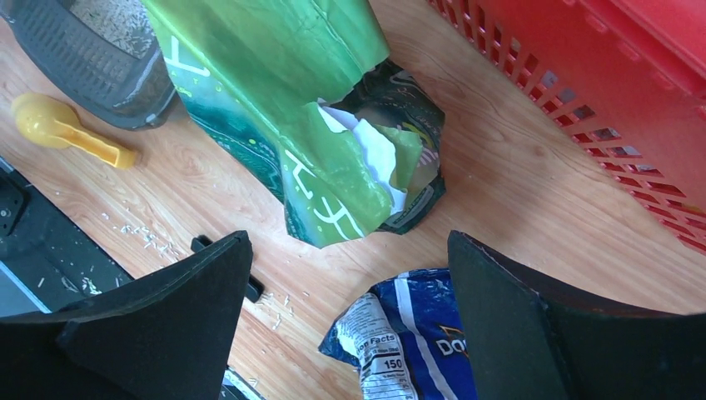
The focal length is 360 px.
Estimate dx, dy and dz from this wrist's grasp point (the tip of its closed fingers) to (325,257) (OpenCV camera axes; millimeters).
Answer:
(-19, 43, 218)

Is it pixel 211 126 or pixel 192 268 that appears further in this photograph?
pixel 211 126

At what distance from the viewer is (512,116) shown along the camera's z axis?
1.028 feet

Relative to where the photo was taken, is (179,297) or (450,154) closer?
(179,297)

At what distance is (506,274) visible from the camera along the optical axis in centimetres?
9.5

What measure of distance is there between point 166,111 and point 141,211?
0.153 metres

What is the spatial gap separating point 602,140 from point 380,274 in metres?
0.213

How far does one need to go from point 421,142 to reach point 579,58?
80 mm

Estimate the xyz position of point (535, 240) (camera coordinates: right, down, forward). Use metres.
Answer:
(0.163, 0.037, 0.311)

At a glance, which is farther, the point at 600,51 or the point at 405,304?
the point at 405,304

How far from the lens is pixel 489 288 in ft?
0.340

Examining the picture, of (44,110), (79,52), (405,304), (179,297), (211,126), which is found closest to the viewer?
(179,297)

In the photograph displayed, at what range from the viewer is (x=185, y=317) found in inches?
3.60

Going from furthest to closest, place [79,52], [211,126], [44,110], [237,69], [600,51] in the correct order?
[44,110], [79,52], [211,126], [237,69], [600,51]

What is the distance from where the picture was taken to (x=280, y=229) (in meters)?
0.380

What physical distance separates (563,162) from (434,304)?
164mm

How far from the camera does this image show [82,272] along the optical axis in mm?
460

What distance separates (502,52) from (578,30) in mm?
125

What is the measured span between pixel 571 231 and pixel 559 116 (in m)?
0.103

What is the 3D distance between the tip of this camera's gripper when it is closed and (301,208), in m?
0.067

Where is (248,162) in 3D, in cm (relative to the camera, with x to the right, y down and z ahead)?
(-7.7, -2.7, 27.4)

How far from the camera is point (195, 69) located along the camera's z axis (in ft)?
0.688

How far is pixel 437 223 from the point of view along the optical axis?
33.5cm

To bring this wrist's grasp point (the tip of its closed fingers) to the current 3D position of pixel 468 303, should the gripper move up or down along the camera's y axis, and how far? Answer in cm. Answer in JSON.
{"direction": "down", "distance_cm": 1.9}

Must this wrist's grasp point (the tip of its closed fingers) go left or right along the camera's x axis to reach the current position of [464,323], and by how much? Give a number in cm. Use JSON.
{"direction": "right", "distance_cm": 4.7}

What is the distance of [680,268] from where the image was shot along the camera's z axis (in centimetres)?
28.1

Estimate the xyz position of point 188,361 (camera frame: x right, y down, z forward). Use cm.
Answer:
(-4.2, 4.3, 9.3)
